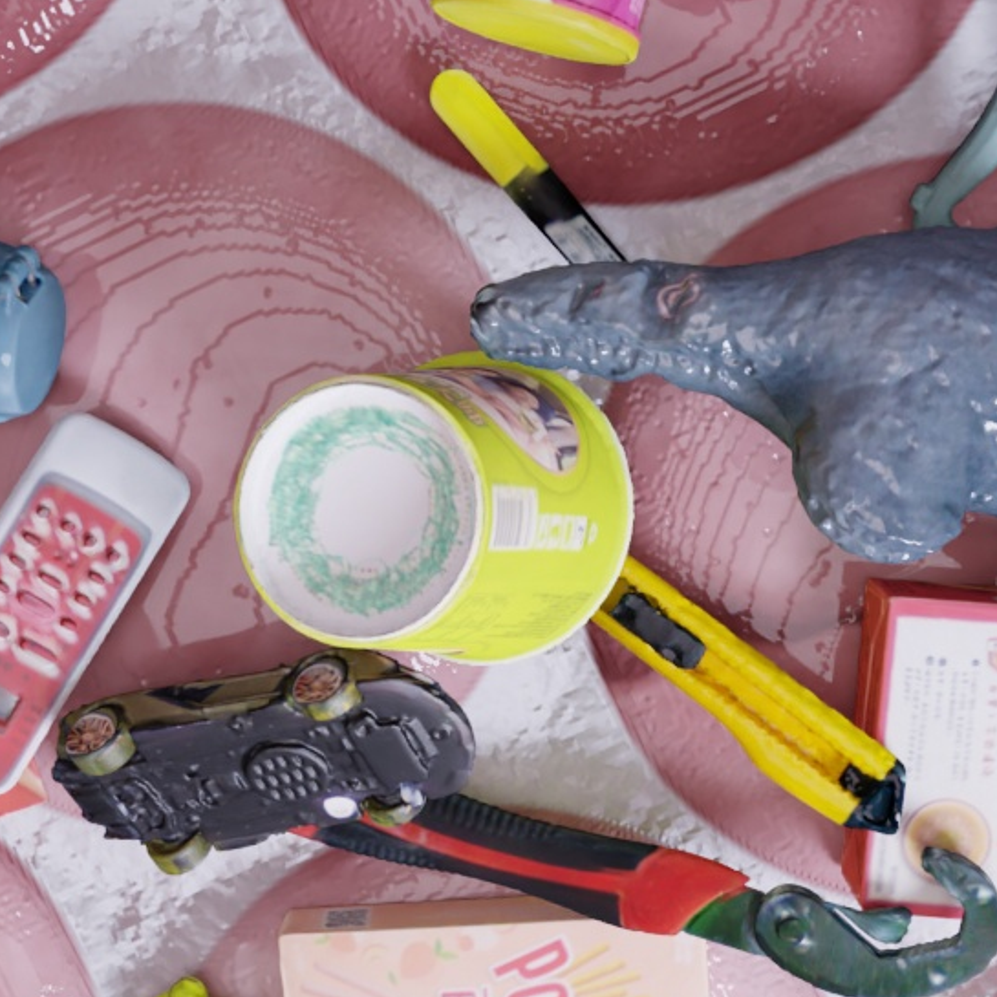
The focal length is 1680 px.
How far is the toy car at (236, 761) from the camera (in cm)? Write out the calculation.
Endpoints: (75, 801), (464, 712)
True span ≈ 14.0 cm
Apparent span = √((464 - 75)² + (801 - 712)²) = 399 px
Distance = focal length · true span / apparent span = 1680 · 14.0 / 399 = 58.9 cm
